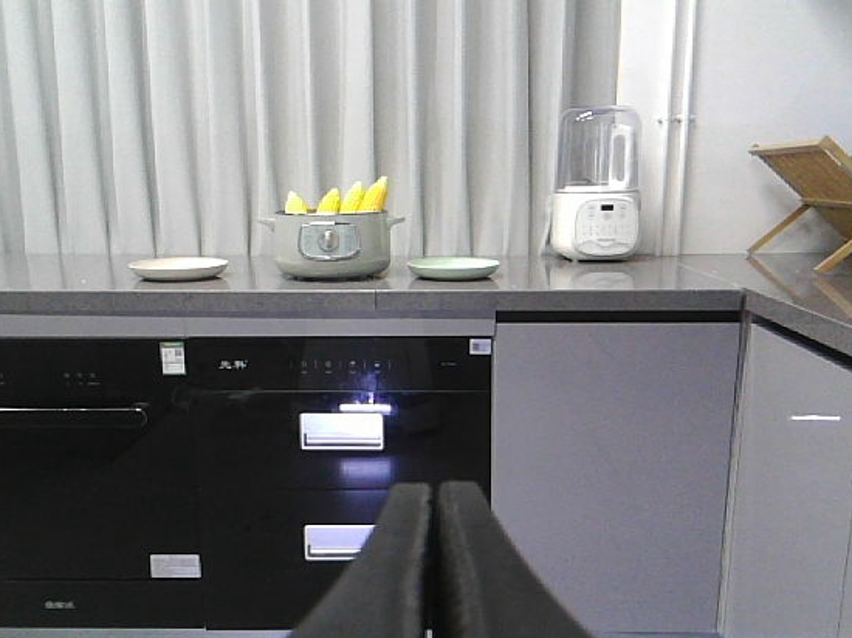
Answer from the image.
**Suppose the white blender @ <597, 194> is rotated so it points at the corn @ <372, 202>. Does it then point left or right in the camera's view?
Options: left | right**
left

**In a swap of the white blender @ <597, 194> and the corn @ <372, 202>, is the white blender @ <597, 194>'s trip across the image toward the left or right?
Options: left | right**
left

